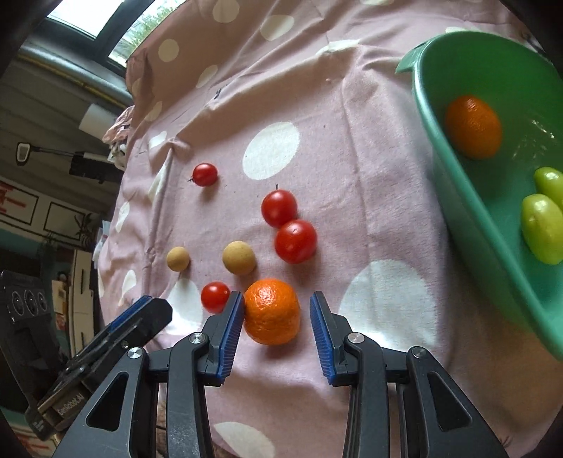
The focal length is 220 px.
Camera distance of the point at (365,268)?
about 12.3 cm
Tell me the distance between the camera and the point at (266,293).
about 11.5 cm
The point at (175,272) and the point at (441,352): which one is nearer to the camera?
the point at (441,352)
